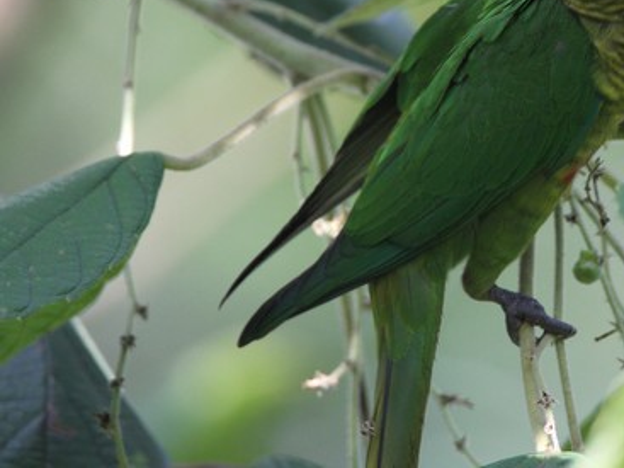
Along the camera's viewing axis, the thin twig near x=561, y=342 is 61.9 centimetres out.
